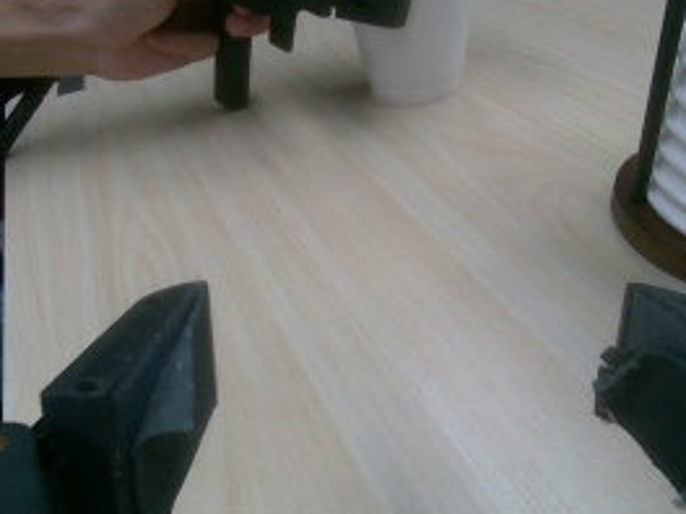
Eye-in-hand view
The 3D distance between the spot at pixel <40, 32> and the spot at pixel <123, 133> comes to 78 millimeters.
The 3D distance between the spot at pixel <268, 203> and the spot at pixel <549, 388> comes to 171 millimeters.
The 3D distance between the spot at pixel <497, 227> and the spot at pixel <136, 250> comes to 177 millimeters.
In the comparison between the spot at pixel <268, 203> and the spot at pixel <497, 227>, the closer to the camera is the spot at pixel <497, 227>.
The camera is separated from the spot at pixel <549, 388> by 189 millimeters.
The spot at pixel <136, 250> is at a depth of 285 millimeters.
